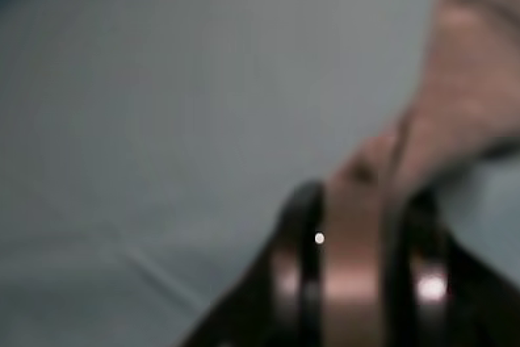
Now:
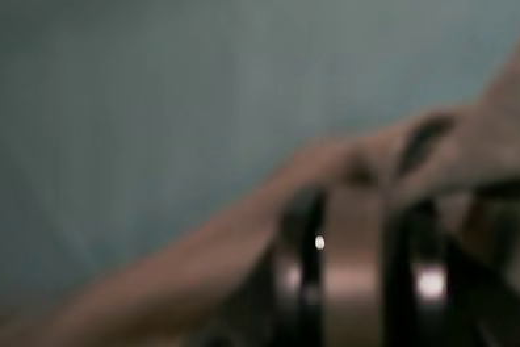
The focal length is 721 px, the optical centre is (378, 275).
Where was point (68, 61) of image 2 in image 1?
out of view
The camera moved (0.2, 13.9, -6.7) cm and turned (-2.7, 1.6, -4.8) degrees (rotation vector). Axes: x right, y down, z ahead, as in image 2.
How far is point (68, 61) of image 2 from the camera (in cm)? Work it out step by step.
Same point in image 1: out of view, so can't triangulate
Estimated depth ≈ 41.6 cm
